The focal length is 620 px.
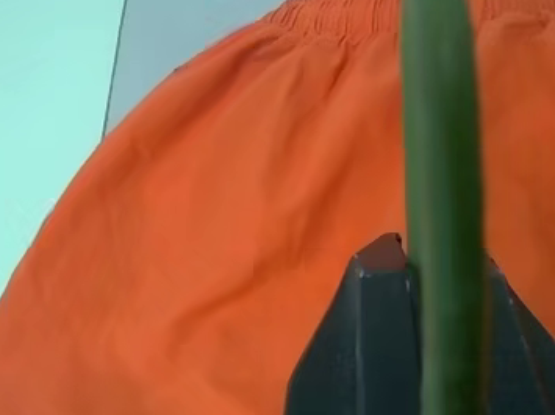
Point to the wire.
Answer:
(440, 131)

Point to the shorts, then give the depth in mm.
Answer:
(168, 317), 265 mm

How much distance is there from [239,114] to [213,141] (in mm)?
17

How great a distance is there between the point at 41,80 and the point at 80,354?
191mm

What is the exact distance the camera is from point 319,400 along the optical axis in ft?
0.208

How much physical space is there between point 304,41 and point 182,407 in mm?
167

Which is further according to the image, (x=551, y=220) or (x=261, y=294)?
(x=261, y=294)

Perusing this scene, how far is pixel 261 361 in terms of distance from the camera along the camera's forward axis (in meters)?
0.244

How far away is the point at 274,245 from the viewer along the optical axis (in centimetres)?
25.3

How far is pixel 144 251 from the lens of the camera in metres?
0.285

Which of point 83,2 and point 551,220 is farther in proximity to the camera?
point 83,2

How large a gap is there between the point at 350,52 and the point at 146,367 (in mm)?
161

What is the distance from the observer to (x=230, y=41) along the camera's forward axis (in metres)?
0.293

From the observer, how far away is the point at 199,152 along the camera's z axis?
0.290 meters

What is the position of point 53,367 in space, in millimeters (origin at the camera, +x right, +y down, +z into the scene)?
(-97, 70, 280)

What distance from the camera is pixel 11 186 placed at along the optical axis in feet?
1.198

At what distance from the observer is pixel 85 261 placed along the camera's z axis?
296 millimetres

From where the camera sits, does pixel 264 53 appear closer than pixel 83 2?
Yes

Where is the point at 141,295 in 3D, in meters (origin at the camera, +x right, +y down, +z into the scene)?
(-0.059, 0.038, 0.275)
